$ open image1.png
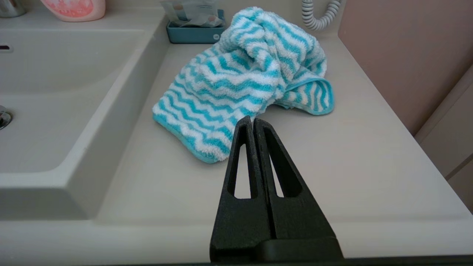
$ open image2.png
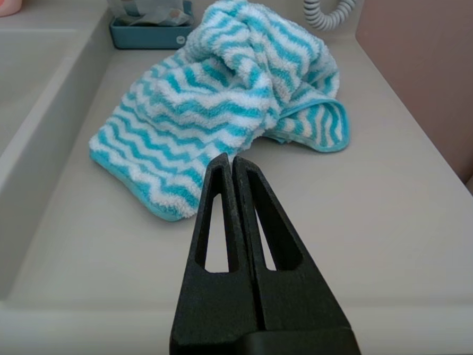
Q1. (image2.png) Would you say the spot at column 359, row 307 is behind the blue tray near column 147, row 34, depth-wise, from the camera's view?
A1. No.

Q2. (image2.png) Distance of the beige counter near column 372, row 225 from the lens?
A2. Roughly 0.288 m from the viewpoint.

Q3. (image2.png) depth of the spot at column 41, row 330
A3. 0.200 m, roughly.

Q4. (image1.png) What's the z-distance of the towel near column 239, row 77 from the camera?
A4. About 0.273 m from the camera.

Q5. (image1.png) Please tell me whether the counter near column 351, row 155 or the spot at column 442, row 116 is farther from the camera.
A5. The spot at column 442, row 116 is the more distant one.

